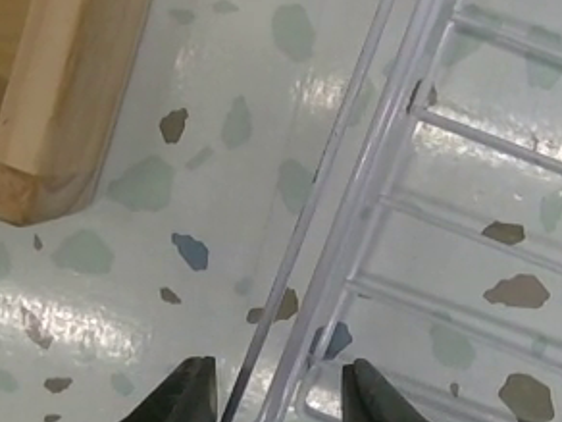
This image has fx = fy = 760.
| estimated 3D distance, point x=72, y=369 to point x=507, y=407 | 16 cm |
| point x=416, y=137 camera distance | 25 cm |
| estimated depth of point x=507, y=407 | 26 cm |
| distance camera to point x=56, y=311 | 27 cm |
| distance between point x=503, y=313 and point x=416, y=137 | 7 cm |
